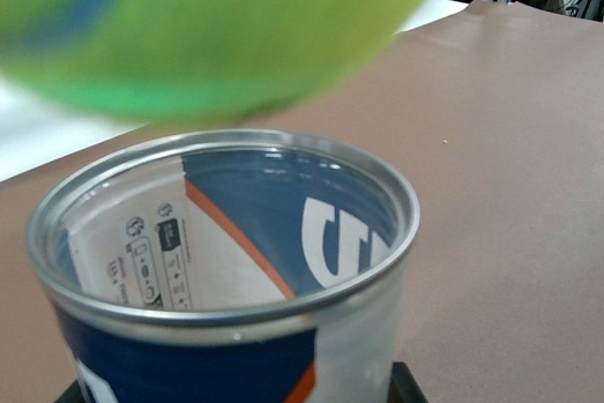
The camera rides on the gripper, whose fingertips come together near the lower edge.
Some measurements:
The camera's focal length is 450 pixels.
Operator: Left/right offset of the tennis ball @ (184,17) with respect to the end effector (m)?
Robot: I'd say 0.017m to the left.
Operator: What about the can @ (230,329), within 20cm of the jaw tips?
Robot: yes
